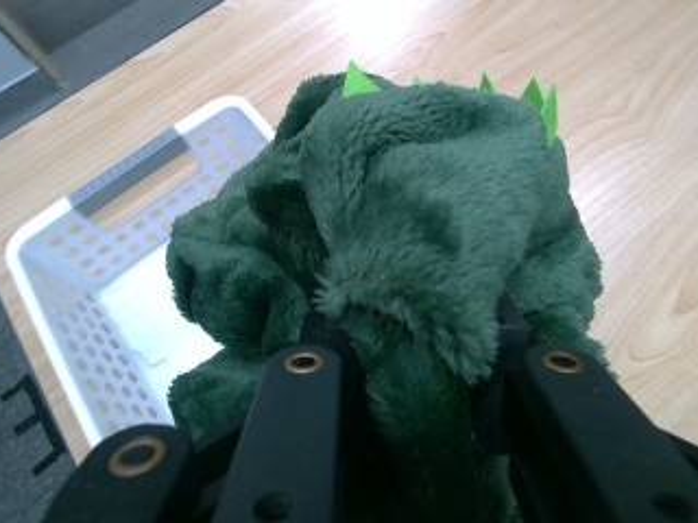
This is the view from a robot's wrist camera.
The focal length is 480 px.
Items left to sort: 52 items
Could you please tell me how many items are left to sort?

There are 52 items left to sort.

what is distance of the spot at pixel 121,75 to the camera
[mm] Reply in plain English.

The spot at pixel 121,75 has a depth from the camera of 441mm.

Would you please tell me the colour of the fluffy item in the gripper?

Dark green

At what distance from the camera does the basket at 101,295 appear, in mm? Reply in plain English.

The basket at 101,295 is at a depth of 343mm.

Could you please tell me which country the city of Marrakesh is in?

Marrakesh is in Morocco.

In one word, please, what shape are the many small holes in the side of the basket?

Round

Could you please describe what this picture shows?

A black gripper is holding a fuzzy green item with bright green spikes above a wooden surface, with a light plastic basket beside it.

